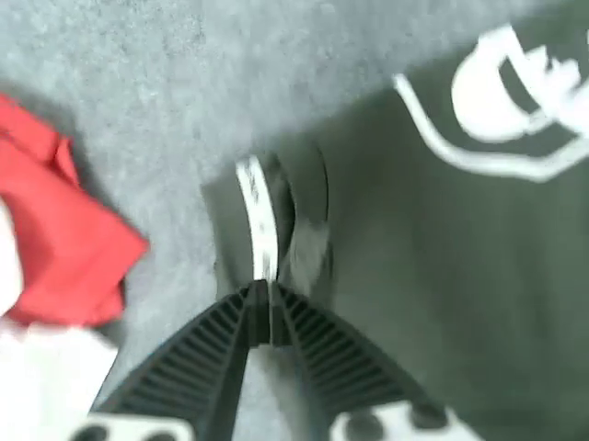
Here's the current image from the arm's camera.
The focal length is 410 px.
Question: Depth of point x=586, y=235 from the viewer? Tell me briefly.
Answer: 174 mm or so.

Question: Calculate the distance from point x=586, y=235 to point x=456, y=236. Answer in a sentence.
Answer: They're about 52 mm apart.

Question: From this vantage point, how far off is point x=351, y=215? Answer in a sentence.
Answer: That's 188 mm.

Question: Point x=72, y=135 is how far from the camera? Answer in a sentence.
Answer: Point x=72, y=135 sits about 229 mm away.

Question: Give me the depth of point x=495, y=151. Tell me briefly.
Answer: Maybe 181 mm.

